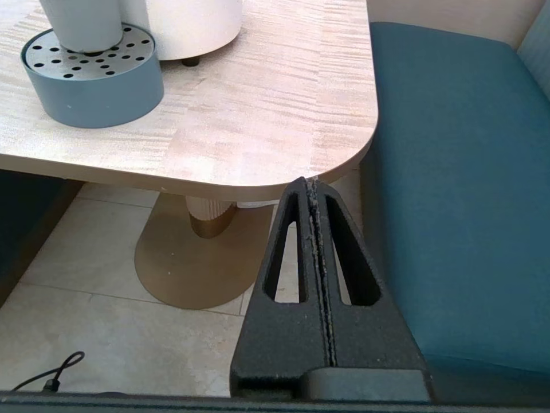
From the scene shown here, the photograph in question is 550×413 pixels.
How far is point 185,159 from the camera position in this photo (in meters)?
0.332

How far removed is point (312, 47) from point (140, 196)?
3.122 feet

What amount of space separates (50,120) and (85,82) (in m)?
0.068

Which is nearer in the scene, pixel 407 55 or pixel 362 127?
pixel 362 127

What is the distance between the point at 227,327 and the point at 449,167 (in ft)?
2.222

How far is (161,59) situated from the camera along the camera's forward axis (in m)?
0.411

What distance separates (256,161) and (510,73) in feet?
3.675

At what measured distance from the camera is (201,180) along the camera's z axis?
31.6cm

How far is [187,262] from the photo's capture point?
42.60 inches

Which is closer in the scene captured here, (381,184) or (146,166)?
(146,166)

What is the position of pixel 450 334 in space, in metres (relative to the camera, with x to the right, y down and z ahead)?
(0.275, 0.201, 0.579)

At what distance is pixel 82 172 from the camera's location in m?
0.322

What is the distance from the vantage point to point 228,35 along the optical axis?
1.440 feet

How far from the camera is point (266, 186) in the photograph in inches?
12.58

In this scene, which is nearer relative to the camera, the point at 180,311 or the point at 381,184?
the point at 381,184

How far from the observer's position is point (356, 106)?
0.407 meters

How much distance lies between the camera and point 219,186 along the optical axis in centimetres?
31.6

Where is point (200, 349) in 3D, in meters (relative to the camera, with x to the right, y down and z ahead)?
(-0.191, 0.364, 0.943)

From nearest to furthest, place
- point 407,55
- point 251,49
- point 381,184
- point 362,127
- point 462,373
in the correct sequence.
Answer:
point 362,127, point 251,49, point 462,373, point 381,184, point 407,55

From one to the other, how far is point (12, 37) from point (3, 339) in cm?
82.1

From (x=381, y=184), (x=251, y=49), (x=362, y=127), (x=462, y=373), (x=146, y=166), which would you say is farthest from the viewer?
(x=381, y=184)

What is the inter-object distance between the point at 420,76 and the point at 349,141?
84.1 centimetres

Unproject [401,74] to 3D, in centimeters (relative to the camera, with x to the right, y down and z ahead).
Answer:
(36.5, -38.1, 106.7)
